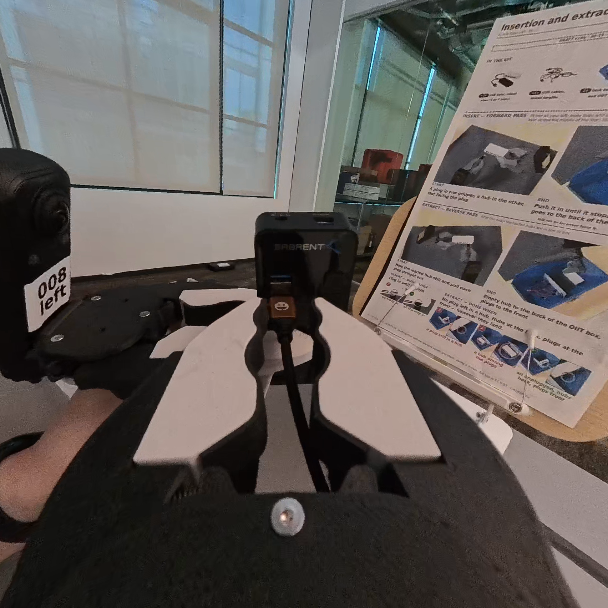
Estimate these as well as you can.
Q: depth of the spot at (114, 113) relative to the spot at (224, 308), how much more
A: It's 2.04 m deeper.
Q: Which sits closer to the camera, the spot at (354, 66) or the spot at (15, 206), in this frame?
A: The spot at (15, 206) is nearer.
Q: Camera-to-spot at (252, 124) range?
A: Its depth is about 3.02 m.
